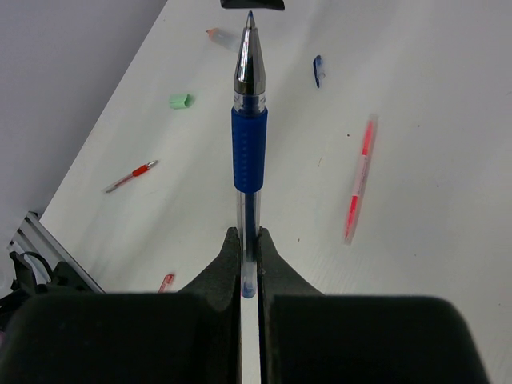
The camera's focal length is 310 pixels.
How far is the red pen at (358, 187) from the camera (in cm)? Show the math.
Real span: about 15.2 cm
Opposite edges: (347, 243), (373, 115)
Span in pixels = sqrt((373 - 347)^2 + (243 - 115)^2) = 131 px
Distance = focal length * real span / span in pixels = 310 * 15.2 / 131 = 36.0 cm
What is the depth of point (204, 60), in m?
0.557
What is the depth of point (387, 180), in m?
0.331
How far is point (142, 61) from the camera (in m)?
0.659
